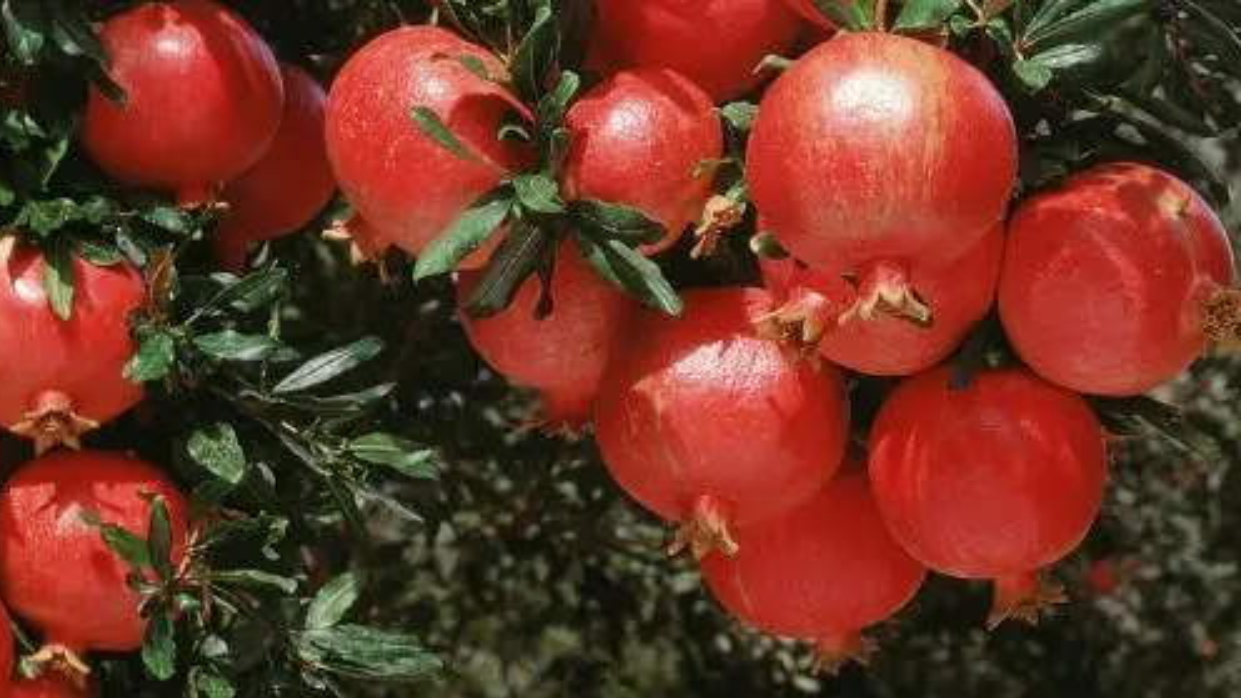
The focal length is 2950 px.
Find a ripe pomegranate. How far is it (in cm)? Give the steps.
Pixel: (881, 161)
Edge pixels: (751, 131), (1009, 191)
Size in pixels = √((1009 − 751)² + (191 − 131)²) = 265 px
Real size ≈ 9.0 cm
Distance = focal length × real size / size in pixels = 2950 × 9.0 / 265 = 100.2 cm
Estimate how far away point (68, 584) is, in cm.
116.7
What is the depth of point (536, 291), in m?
1.123
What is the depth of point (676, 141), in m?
1.085
